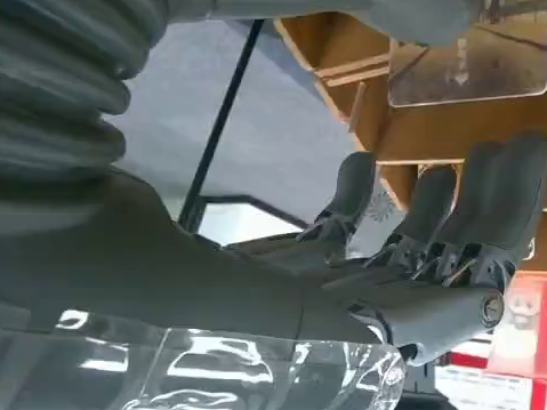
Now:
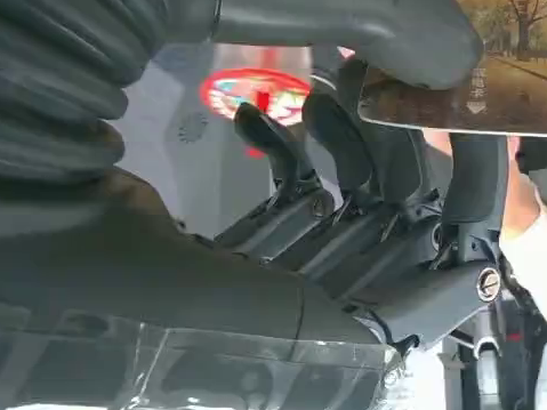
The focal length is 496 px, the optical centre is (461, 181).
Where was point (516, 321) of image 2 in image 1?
out of view
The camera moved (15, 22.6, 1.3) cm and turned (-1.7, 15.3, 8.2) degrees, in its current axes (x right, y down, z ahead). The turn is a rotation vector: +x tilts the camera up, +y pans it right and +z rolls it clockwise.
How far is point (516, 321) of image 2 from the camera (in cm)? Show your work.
In image 1: out of view, so can't triangulate
Estimated depth ≈ 212.0 cm
